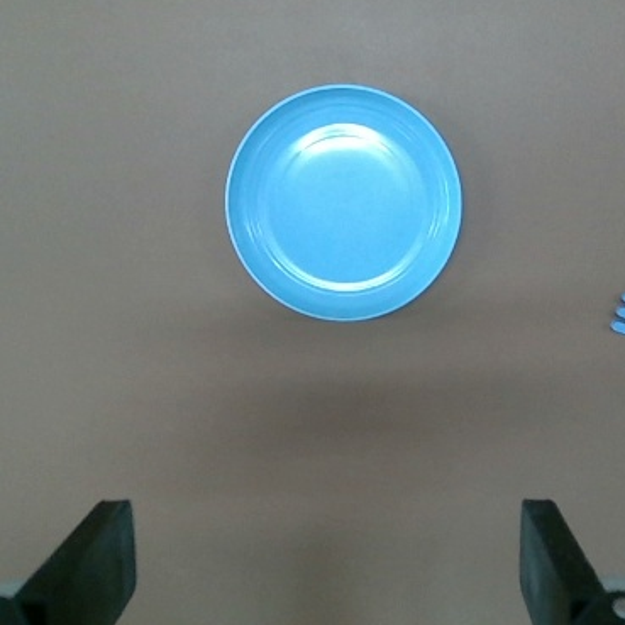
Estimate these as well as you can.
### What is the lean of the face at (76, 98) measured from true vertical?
90 deg

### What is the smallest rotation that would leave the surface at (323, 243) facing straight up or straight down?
2 deg

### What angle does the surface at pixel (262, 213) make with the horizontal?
24 deg

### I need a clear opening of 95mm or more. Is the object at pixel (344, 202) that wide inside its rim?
yes

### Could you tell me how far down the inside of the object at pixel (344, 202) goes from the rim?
18mm

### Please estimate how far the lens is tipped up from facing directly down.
15 deg

